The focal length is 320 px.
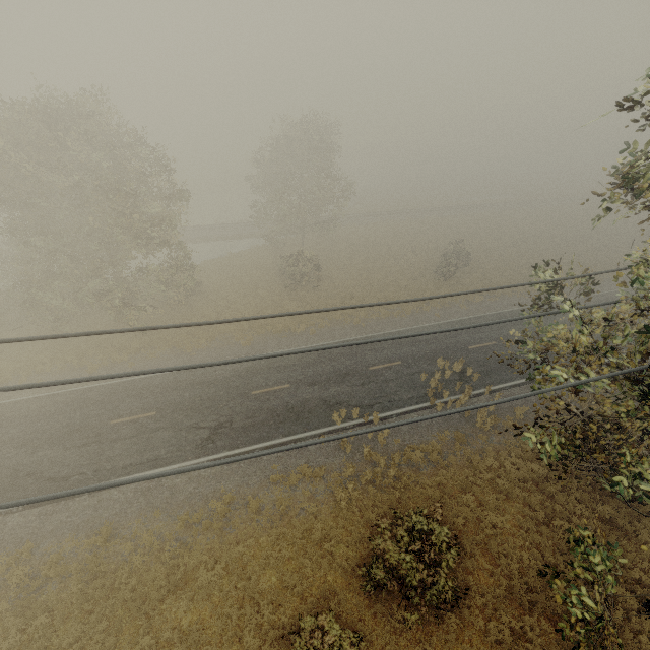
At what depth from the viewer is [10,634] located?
10.6 m

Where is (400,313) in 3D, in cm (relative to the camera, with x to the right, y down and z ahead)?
(624, -96, 2681)

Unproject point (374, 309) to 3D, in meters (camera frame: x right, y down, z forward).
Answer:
(4.14, -1.32, 27.30)

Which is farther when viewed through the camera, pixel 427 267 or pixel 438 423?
pixel 427 267

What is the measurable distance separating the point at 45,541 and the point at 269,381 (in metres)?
11.5

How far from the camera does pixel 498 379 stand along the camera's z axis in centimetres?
1991

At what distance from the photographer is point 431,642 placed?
33.3 ft

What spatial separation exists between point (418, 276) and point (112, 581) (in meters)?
30.5

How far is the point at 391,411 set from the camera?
17844 mm

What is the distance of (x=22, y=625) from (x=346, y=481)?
39.3 ft

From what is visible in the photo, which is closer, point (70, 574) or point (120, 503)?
point (70, 574)

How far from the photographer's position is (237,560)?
39.7 feet

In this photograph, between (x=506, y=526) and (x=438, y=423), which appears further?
(x=438, y=423)

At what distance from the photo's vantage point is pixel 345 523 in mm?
13086

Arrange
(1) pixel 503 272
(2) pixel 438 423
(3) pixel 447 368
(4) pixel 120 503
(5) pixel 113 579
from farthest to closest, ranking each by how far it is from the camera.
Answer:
(1) pixel 503 272 → (3) pixel 447 368 → (2) pixel 438 423 → (4) pixel 120 503 → (5) pixel 113 579

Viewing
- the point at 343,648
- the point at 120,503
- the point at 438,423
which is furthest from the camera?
the point at 438,423

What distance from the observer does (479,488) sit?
46.7ft

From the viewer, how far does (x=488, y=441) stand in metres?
16.4
